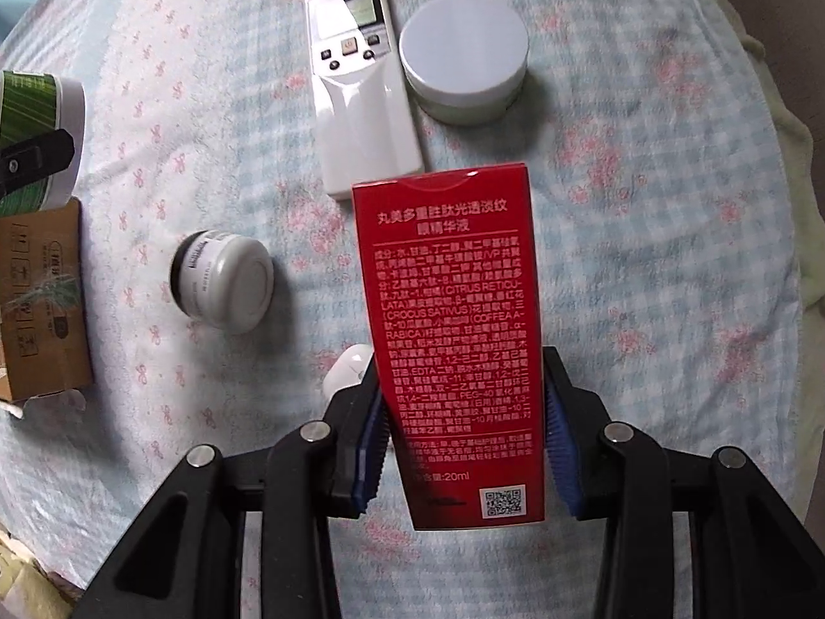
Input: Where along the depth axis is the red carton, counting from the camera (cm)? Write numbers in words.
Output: nine centimetres
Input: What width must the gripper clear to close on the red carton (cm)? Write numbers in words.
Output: four centimetres
